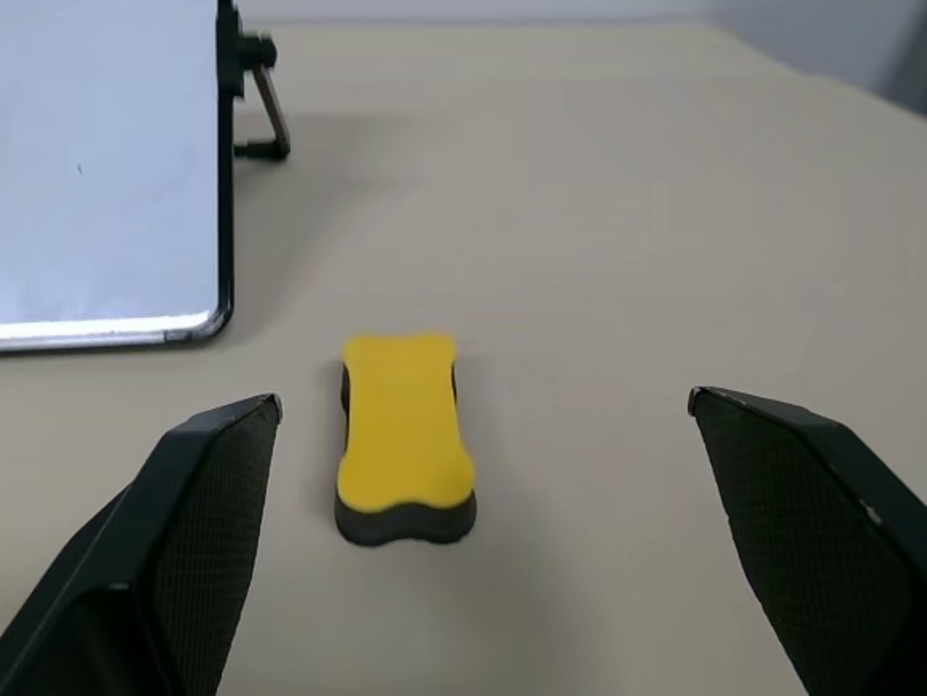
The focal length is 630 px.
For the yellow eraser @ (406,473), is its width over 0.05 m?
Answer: no
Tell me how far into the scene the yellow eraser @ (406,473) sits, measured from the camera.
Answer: The yellow eraser @ (406,473) has a depth from the camera of 16.5 cm.
